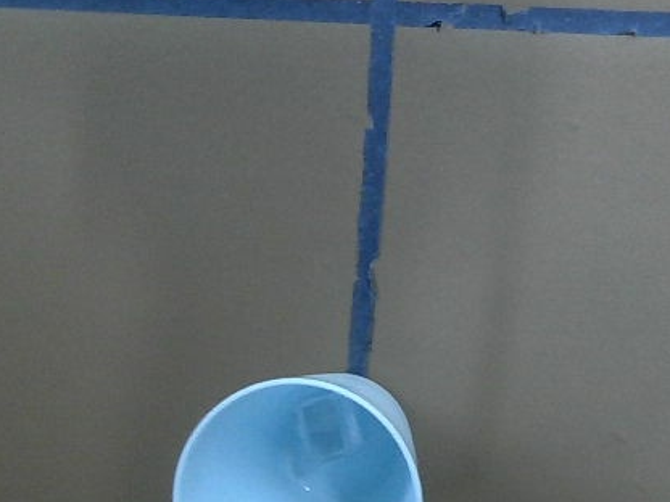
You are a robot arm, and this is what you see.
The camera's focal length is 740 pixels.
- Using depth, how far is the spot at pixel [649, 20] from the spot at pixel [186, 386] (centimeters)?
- Somewhere around 24.0 cm.
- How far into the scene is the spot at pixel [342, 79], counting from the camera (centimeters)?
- Estimated at 30.9 cm.
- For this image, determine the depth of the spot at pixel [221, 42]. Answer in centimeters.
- Roughly 31.8 cm from the viewpoint.
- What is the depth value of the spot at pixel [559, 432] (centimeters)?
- About 29.0 cm from the camera.
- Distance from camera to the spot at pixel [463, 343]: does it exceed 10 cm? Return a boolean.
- True
